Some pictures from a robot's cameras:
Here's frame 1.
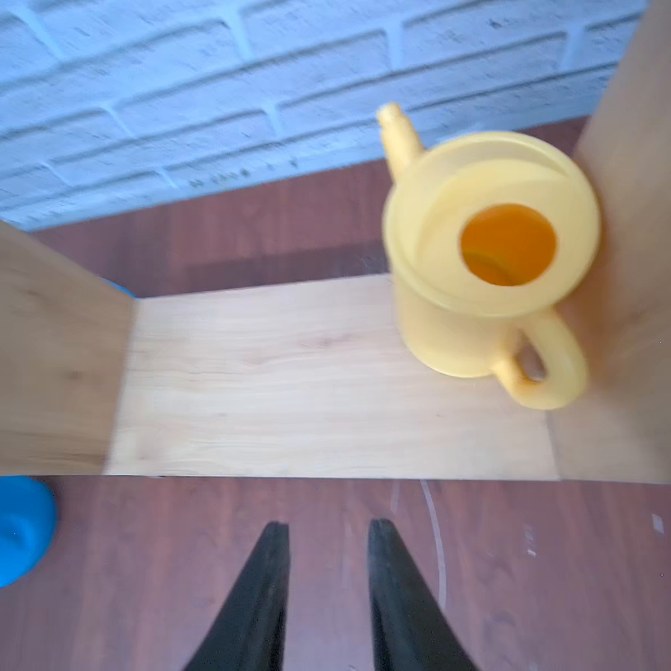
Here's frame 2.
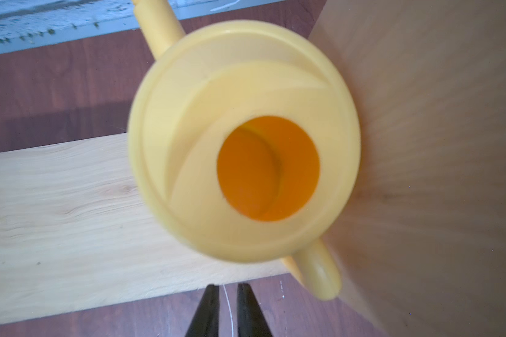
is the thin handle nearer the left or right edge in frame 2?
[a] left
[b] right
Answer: a
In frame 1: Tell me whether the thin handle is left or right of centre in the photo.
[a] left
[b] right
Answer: b
